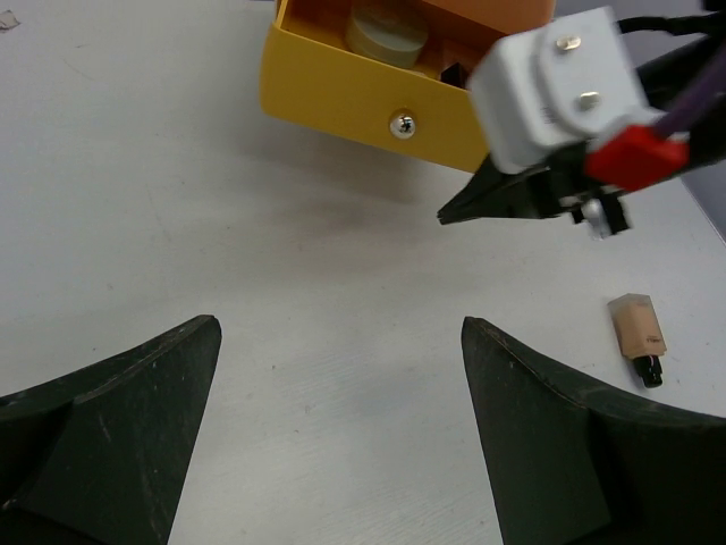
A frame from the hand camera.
Estimate the real-world distance between the knob at (401, 123) and the point at (100, 348). Roughly is fine.
29 cm
Find the depth of the yellow drawer at (342, 97). Roughly is fine.
34 cm
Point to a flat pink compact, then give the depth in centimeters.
I can't find the flat pink compact in this picture.
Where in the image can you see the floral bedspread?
I can't see the floral bedspread here.
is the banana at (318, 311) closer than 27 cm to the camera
I can't find the banana in this picture.
